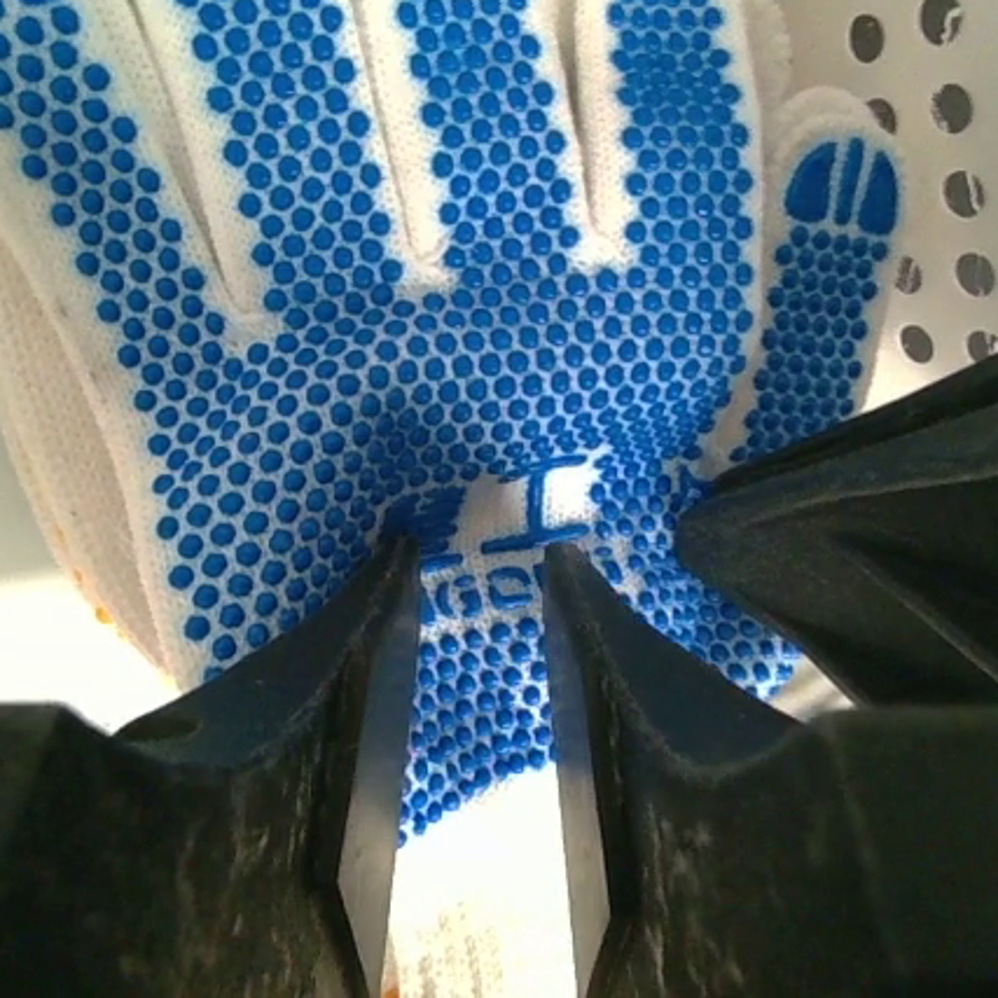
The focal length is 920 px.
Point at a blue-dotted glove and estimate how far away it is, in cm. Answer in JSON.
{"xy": [365, 174], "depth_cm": 13.0}
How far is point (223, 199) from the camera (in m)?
0.125
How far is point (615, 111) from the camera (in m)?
0.139
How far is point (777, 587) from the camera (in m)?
0.145
